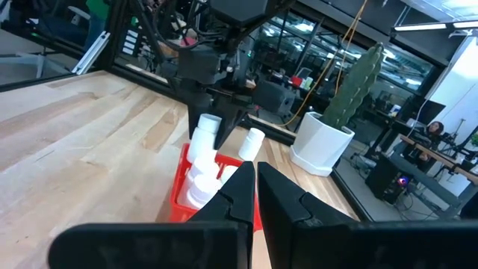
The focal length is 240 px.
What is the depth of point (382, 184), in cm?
313.0
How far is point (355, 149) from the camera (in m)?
4.076
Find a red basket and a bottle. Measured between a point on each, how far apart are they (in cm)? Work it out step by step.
Red basket: pixel (181, 212), depth ≈ 25.9 cm
Bottle: pixel (202, 146), depth ≈ 31.7 cm
Difference across the image ≈ 6.8 cm
Depth difference = 31.7 - 25.9 = 5.8 cm
Straight-line distance = √(difference across the image² + depth difference²) = √(6.8² + 5.8²) = 8.9 cm
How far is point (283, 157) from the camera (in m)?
0.678
